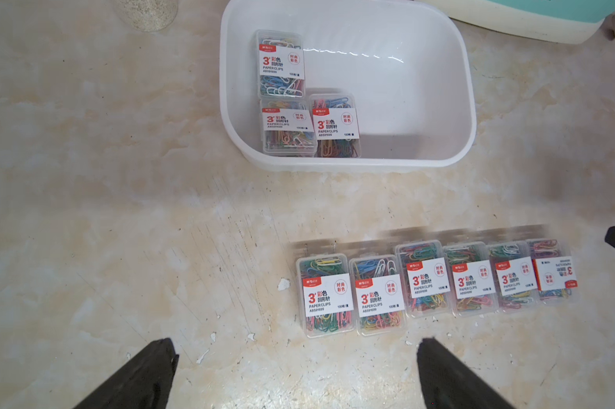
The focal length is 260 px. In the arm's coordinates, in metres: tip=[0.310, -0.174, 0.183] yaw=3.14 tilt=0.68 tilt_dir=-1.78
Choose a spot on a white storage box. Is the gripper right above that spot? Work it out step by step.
White storage box: pixel (385, 50)
Spot straight below the gripper: (262, 298)
Gap right in the picture ≈ 0.142 m
Gap up in the picture ≈ 0.265 m
Picture right, in the arm's axes = (cos(yaw), sin(yaw)) = (cos(3.14), sin(3.14)) = (-1.000, 0.002)
Picture up, in the arm's axes = (-sin(yaw), cos(yaw)) = (-0.002, -1.000)
Move = gap right · picture right + gap up · picture up = 0.142 · (-1.000, 0.002) + 0.265 · (-0.002, -1.000) = (-0.143, -0.265) m
Target = tip + move = (0.310, -0.174) + (-0.143, -0.265) = (0.167, -0.439) m
Distance to move = √((-0.143)² + (-0.265)²) = 0.301 m
Lined up (within 0.02 m)? 0.301 ≥ 0.02, so no
